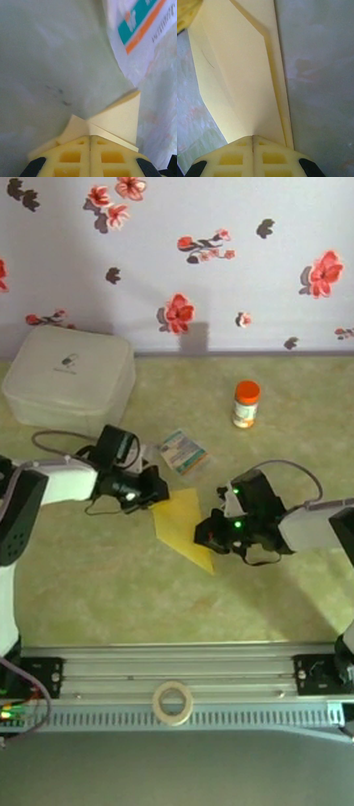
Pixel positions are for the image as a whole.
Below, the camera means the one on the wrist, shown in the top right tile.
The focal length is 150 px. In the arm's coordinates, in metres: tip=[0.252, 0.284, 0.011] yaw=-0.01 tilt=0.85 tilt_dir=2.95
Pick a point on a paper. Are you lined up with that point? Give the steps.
Paper: at (241, 69)
Going straight down, the gripper lands at: (256, 141)
Error right in the picture ≈ -0.008 m
Error up in the picture ≈ 0.045 m
Picture right, in the arm's axes = (cos(yaw), sin(yaw)) = (cos(-0.01), sin(-0.01)) = (1.000, -0.010)
Picture up, in the arm's axes = (-sin(yaw), cos(yaw)) = (0.010, 1.000)
Move = error right * picture right + error up * picture up = -0.008 * (1.000, -0.010) + 0.045 * (0.010, 1.000) = (-0.008, 0.045) m
Target = tip + move = (0.252, 0.284) + (-0.008, 0.045) = (0.244, 0.329) m
Length of the move = sqrt((-0.008)^2 + 0.045^2) = 0.046 m
Lined up (within 0.02 m)? 0.046 >= 0.02, so no
